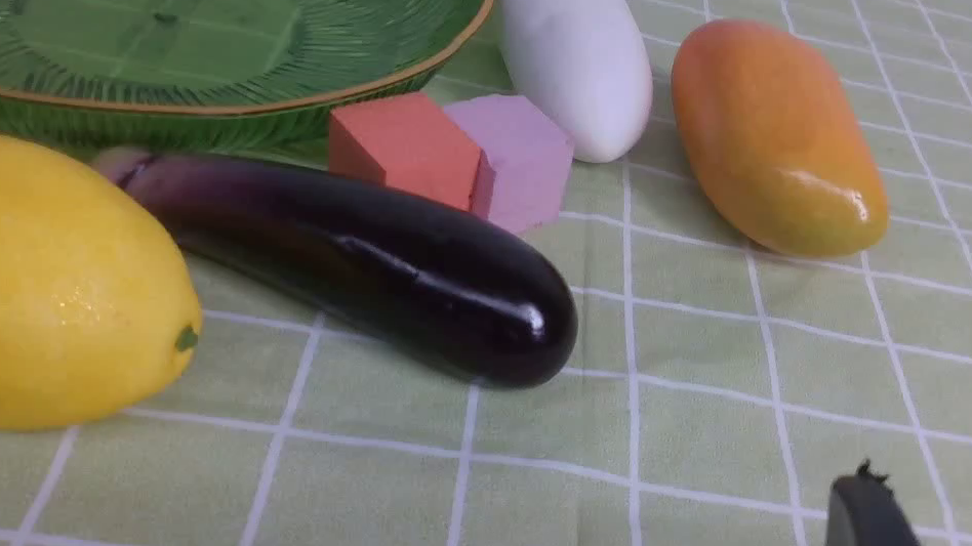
How wide is the mango where the fingers would close on it in millimetres?

That'd be about 62 mm.

In the real world, how wide is the eggplant in millimetres?

Probably around 38 mm.

Which sits closer to the camera, the lemon or the mango, in this frame?

Should be the lemon.

How long is the eggplant in reality in millimetres?

I'd say 129 mm.

